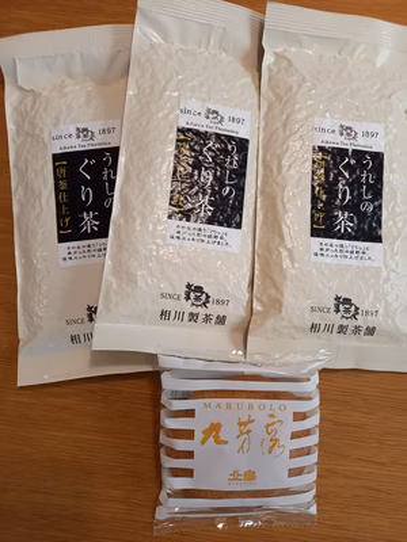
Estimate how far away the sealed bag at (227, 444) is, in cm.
22.7
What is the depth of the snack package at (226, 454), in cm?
22.7
